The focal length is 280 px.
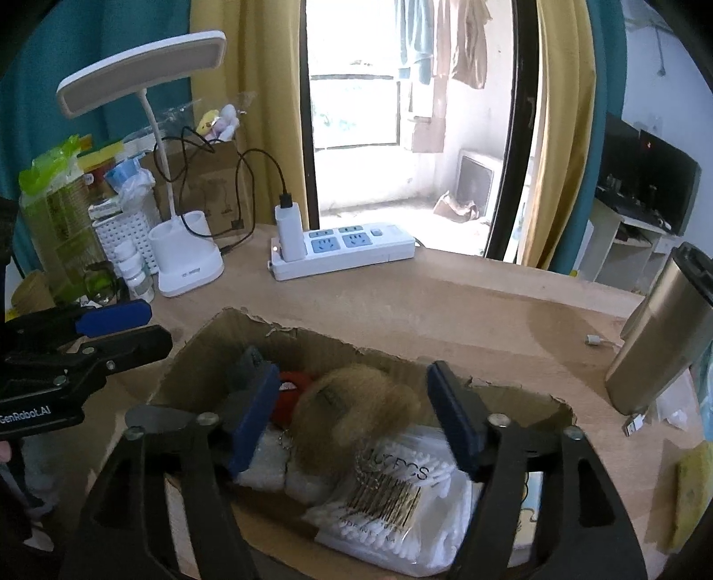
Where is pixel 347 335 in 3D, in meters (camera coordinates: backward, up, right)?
(-0.270, -0.043, -0.005)

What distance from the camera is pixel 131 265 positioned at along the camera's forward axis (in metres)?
0.28

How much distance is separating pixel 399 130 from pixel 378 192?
1.919 ft

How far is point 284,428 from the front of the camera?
0.520ft

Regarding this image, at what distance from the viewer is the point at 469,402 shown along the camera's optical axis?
0.271 feet

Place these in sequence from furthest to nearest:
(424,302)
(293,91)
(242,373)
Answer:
1. (293,91)
2. (424,302)
3. (242,373)

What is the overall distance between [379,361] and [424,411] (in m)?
0.05

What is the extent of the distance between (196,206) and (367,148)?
1985 millimetres

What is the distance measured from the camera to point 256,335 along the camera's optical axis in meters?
0.20

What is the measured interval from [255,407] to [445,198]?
8.291 ft

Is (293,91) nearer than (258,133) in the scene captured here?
Yes

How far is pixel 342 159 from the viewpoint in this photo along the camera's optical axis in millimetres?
2026

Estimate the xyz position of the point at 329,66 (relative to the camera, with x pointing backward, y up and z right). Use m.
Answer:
(-1.510, 1.649, -0.171)

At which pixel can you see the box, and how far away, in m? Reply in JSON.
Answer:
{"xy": [205, 344], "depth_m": 0.185}

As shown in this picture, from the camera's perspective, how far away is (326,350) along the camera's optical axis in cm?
17.8

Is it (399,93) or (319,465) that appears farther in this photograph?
(399,93)

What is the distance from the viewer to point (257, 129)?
41.9cm

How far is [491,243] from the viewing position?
3.707ft
